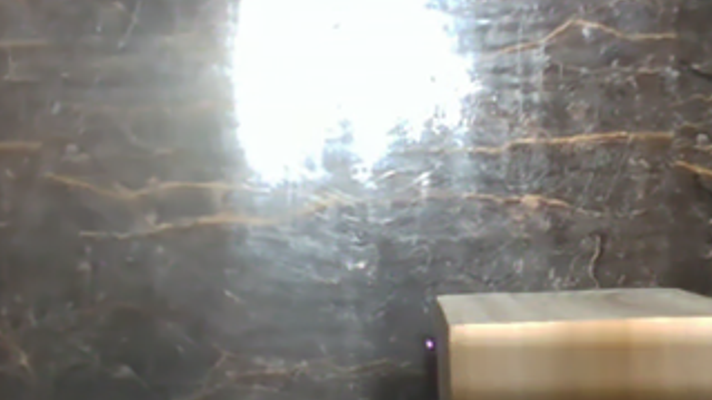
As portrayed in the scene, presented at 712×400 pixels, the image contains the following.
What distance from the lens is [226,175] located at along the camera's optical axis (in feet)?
1.37

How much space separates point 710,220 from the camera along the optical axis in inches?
16.19

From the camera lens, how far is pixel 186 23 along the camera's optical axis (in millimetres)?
417

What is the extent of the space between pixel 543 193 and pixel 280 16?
0.428ft

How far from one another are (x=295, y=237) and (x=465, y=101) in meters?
0.09

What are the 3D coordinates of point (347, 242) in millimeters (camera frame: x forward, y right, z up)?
(415, -4, -17)

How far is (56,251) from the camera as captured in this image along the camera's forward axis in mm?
418

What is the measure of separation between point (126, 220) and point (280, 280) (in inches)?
2.64

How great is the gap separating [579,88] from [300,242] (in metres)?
0.13

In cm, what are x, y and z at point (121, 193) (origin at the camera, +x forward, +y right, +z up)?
(41.7, -9.5, 0.3)

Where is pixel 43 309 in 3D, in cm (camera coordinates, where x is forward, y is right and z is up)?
(41.8, -12.6, -4.4)

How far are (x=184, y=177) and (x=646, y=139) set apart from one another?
0.626ft

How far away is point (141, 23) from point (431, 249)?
0.491 ft

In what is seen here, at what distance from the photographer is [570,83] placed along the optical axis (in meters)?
0.41

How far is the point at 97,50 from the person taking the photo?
0.42 metres

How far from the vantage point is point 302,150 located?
1.365ft

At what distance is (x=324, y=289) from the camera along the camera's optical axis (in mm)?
415

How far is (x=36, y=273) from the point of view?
0.42 m
